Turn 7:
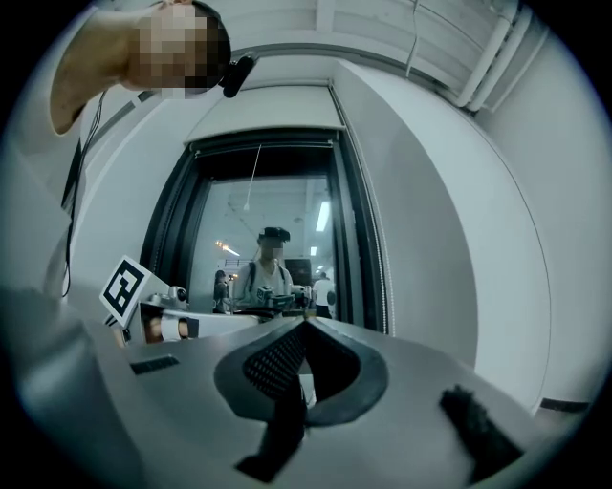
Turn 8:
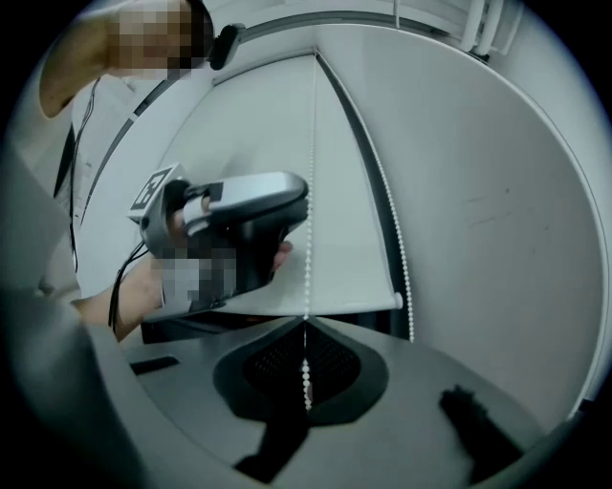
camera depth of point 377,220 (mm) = 240
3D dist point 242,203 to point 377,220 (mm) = 221
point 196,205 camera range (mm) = 105
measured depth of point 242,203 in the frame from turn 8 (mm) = 106
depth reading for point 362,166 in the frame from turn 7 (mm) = 442
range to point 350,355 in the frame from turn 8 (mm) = 62
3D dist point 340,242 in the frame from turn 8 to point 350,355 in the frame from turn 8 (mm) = 189
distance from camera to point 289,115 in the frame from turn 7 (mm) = 527
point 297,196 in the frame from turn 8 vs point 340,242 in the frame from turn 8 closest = point 297,196 in the frame from turn 8
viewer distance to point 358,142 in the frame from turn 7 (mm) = 461
